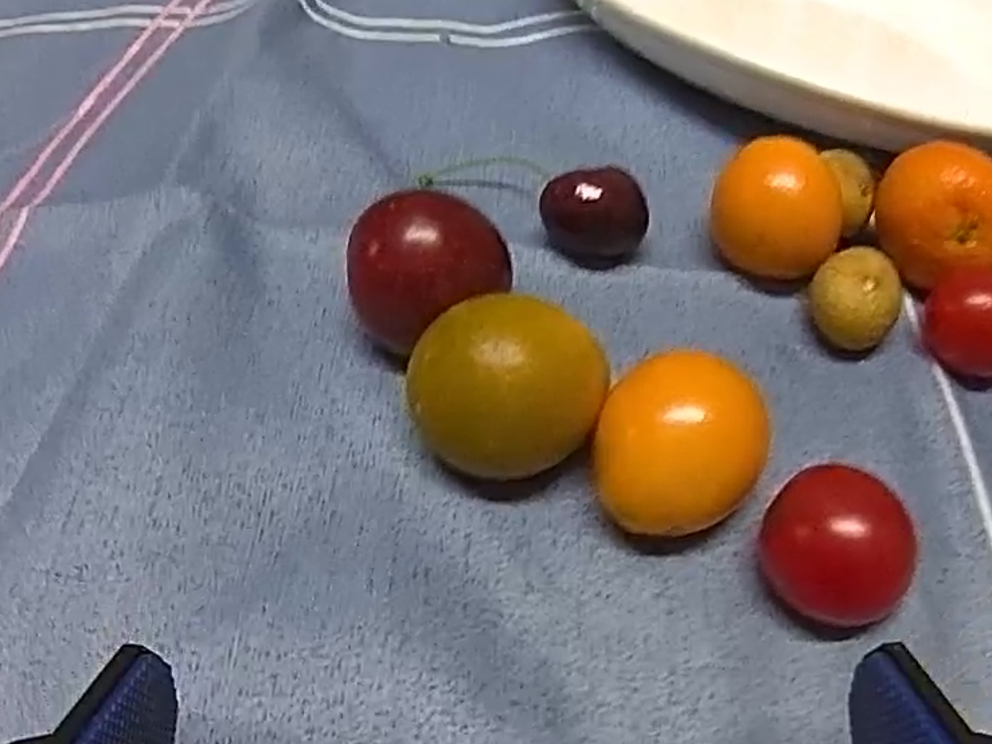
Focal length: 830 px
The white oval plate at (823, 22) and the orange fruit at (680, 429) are 285mm apart.
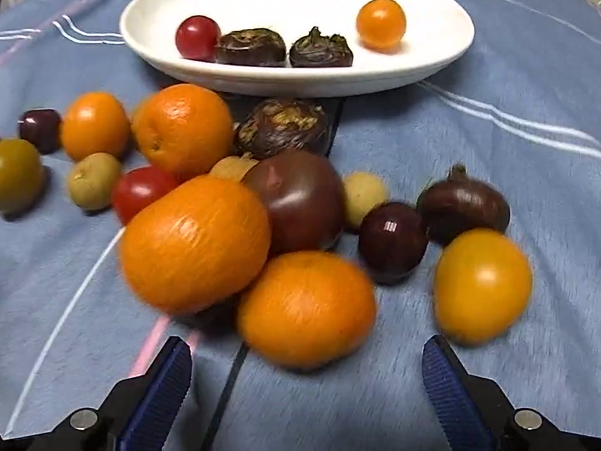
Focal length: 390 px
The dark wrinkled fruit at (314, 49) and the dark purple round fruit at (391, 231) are 128mm apart.
